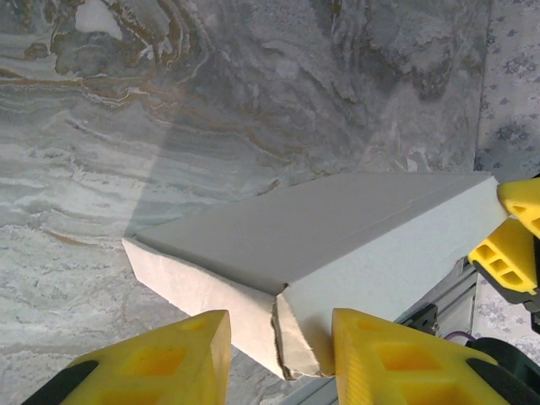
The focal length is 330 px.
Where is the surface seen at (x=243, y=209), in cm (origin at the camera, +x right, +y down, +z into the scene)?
(-1.9, 0.4, 20.5)

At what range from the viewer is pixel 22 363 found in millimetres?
162

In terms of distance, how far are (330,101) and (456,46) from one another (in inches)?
11.52

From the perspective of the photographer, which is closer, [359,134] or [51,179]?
[51,179]

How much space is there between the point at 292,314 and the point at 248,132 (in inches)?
6.63

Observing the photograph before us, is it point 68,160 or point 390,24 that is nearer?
point 68,160

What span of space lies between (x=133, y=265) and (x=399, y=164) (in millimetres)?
315

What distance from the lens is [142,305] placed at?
0.20 meters

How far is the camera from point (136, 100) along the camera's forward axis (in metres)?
0.18

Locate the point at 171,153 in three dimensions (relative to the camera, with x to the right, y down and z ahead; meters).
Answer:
(-0.062, -0.030, 0.201)

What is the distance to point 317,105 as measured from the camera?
28.1 cm

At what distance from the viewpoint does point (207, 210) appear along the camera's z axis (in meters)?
0.22

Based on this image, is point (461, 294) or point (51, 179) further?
point (461, 294)

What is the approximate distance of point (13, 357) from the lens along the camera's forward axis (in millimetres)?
160

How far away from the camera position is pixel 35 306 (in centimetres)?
16.3

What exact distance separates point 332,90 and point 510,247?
18.3 centimetres

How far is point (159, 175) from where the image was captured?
19.7 cm
